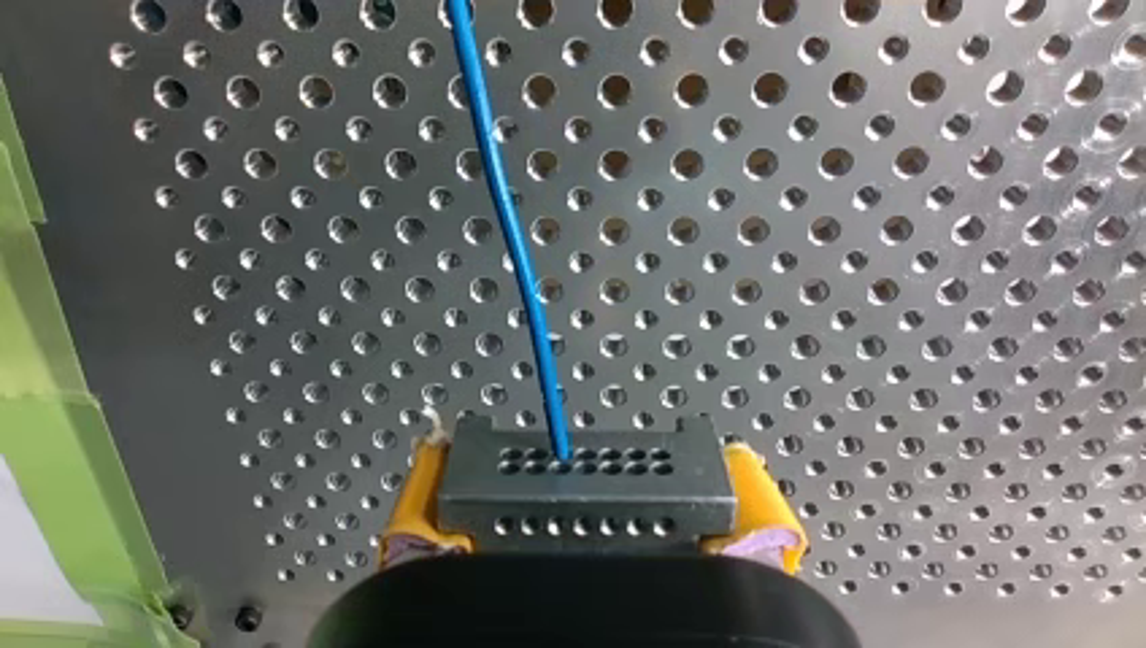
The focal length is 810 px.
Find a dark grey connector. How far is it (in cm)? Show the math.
Location: (587, 473)
Edge pixels: (439, 484), (731, 484)
Size in pixels = 731 - 439 = 292 px
Actual size ≈ 4.1 cm
Distance = focal length * actual size / size in pixels = 810 * 4.1 / 292 = 11.4 cm
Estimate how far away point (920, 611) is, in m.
0.320
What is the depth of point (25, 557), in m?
0.332
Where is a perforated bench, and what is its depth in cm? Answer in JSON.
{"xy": [877, 244], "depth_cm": 23.5}
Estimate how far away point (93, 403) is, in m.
0.282
